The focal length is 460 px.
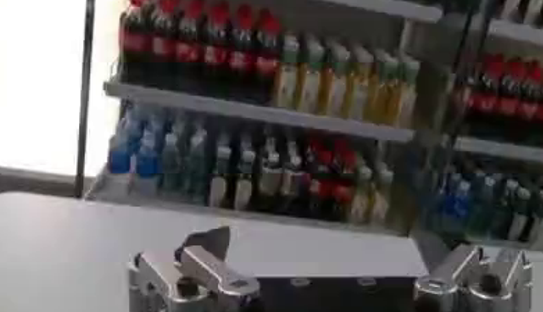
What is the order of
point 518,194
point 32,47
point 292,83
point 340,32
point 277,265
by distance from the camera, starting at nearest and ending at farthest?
point 277,265 → point 292,83 → point 518,194 → point 340,32 → point 32,47

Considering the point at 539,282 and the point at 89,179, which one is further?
the point at 89,179

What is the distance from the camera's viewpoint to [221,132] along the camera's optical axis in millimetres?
1466

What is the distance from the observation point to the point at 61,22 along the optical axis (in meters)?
1.806

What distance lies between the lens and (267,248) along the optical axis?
20.85 inches

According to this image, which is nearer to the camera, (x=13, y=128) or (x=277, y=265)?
(x=277, y=265)

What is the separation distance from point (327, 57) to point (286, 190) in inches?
16.23

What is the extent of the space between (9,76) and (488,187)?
6.063ft

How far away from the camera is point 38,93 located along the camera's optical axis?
75.18 inches

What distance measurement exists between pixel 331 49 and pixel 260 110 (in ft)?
0.913

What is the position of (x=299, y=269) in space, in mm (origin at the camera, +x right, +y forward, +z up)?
(31, 503, -122)

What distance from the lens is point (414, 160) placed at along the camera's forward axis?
1355mm

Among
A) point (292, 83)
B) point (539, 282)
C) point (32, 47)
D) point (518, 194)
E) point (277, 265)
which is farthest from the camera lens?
point (32, 47)

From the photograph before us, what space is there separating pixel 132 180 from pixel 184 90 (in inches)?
11.91

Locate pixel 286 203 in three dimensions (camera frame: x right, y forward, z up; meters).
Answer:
(0.048, 1.398, -0.141)

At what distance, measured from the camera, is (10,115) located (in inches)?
76.37

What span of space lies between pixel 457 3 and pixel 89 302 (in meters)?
1.145

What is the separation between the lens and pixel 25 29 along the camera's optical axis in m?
1.812

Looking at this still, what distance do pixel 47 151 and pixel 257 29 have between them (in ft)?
4.009

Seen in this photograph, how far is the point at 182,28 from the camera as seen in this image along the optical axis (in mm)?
1223

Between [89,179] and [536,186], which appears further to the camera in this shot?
[89,179]

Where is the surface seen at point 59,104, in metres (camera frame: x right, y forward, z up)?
(-0.876, 1.930, 0.215)

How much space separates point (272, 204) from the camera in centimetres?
139.5
